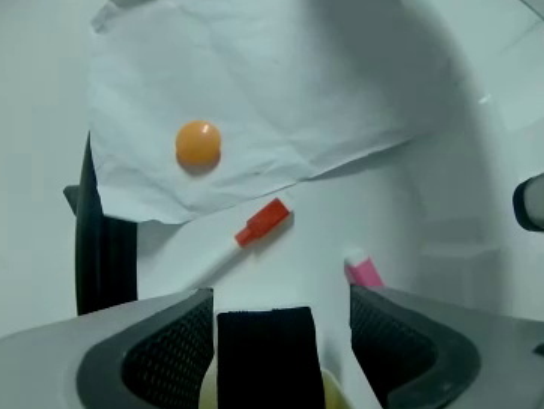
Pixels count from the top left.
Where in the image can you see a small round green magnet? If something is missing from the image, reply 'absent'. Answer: absent
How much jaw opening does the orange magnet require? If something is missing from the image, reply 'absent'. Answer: about 2.9cm
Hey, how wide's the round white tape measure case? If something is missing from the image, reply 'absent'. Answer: absent
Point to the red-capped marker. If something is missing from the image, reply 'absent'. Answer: column 260, row 223
